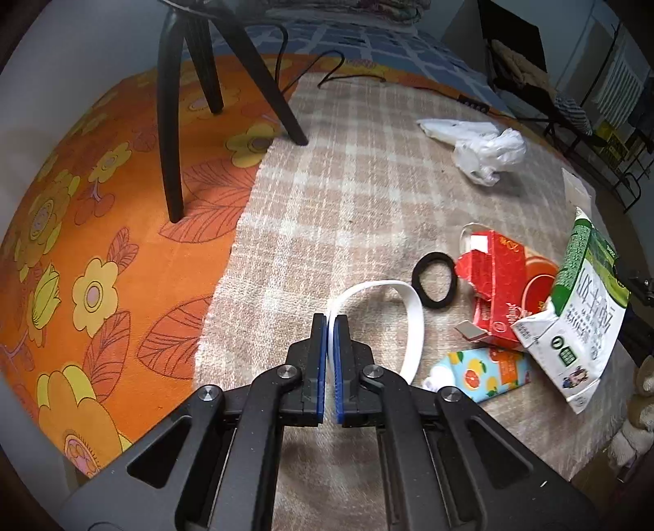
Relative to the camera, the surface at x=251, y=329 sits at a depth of 0.130 m.
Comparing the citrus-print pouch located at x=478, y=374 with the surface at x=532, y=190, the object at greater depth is the surface at x=532, y=190.
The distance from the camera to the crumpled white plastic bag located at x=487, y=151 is 0.177 m.
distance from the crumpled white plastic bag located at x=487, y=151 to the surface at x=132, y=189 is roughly 0.327 m
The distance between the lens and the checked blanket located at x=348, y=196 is 0.181 m.
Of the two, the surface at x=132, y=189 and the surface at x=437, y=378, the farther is the surface at x=132, y=189.
